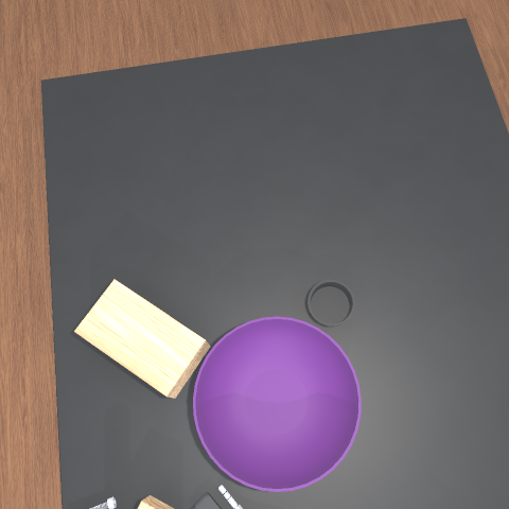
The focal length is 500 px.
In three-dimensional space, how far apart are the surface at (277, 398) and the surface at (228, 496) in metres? 0.126
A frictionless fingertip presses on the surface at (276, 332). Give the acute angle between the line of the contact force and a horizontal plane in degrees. 37
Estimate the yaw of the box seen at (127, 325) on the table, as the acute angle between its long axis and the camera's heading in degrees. 52
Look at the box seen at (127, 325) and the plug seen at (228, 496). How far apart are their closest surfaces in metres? 0.116
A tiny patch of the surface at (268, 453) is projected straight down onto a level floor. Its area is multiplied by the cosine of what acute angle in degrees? 31
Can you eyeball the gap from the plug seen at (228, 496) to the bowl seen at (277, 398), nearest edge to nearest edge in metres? 0.038
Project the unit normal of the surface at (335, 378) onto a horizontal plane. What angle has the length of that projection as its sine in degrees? 47
